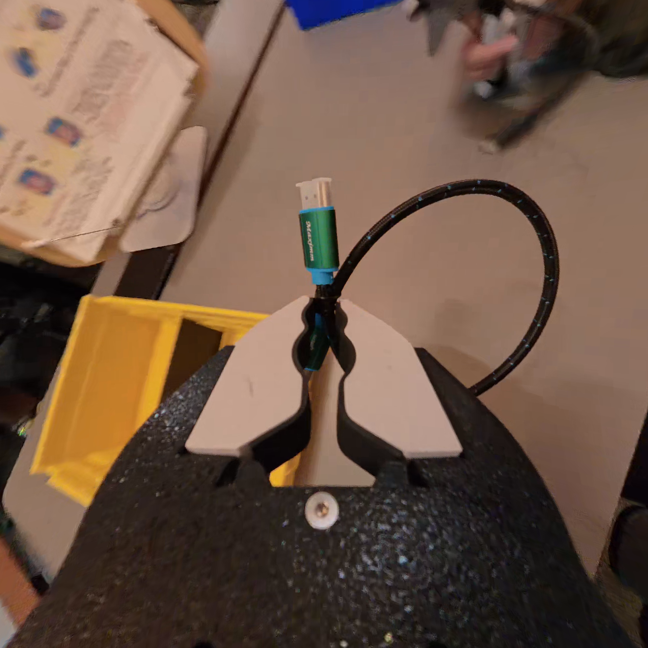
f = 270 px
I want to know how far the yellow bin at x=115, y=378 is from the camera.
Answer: approx. 0.378 meters
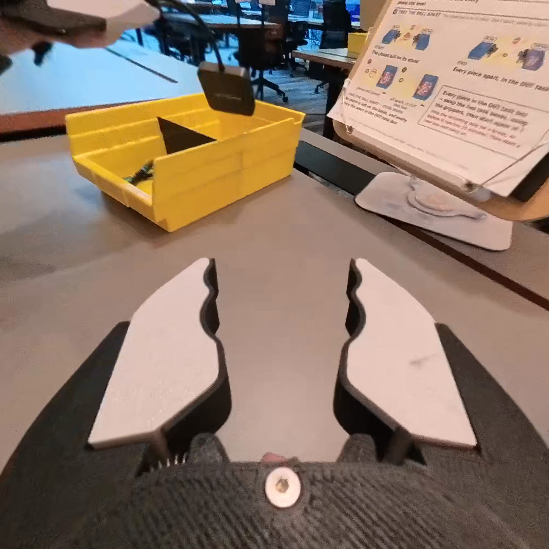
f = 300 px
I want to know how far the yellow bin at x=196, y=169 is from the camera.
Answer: approx. 0.377 meters
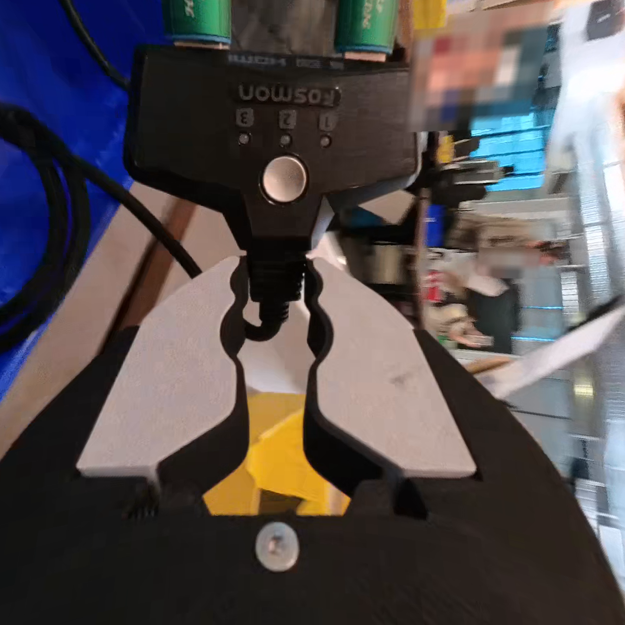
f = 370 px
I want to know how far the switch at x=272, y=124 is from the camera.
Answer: approx. 0.113 meters
